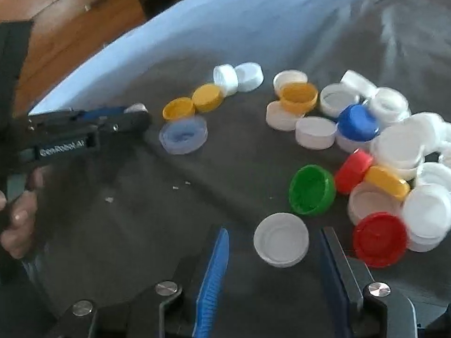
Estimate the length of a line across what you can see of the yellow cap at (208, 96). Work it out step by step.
Actual size ≈ 2.8 cm
Edge pixels: (193, 104), (221, 90)
Size in pixels = sqrt((221 - 193)^2 + (104 - 90)^2) = 31 px
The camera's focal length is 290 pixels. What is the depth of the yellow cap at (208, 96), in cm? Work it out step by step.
Distance = focal length * actual size / size in pixels = 290 * 2.8 / 31 = 26.2 cm
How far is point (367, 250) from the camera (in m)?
0.140
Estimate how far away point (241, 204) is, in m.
0.182
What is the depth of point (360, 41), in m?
0.304
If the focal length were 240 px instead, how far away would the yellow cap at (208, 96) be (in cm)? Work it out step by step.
Distance = focal length * actual size / size in pixels = 240 * 2.8 / 31 = 21.7 cm
